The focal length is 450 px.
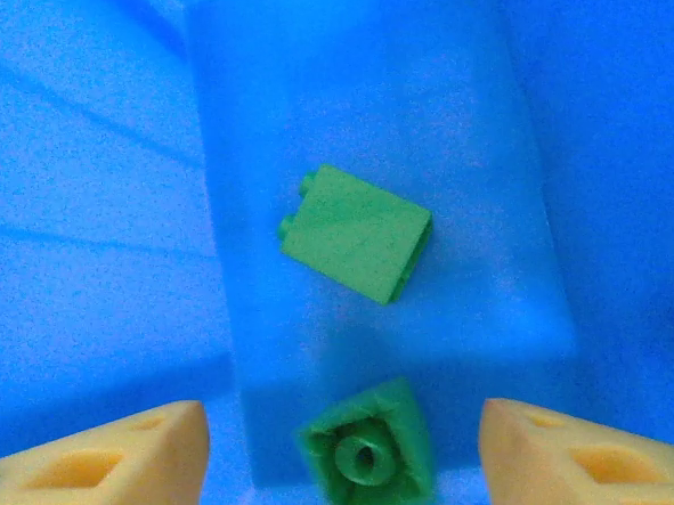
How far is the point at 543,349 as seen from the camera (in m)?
0.151

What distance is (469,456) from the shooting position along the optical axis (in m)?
0.155

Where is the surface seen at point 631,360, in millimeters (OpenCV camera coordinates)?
(74, 27, 111)

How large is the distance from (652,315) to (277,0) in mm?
173

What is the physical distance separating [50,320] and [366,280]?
0.267 feet

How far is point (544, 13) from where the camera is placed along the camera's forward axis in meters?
0.122

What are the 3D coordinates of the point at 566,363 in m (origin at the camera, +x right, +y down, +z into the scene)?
(0.077, 0.037, 0.149)

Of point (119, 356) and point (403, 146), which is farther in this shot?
point (403, 146)

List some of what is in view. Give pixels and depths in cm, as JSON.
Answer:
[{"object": "tilted green brick", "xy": [355, 234], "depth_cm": 13.6}]

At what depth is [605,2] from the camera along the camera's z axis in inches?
3.57

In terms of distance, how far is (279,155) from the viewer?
180mm

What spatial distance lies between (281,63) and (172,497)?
16.0 centimetres

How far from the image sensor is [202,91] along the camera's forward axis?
186 mm

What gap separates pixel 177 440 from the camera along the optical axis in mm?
77

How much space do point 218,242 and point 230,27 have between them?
0.090m

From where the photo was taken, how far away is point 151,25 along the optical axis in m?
0.165

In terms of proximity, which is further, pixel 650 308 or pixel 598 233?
pixel 598 233

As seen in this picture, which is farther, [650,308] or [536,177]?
[536,177]
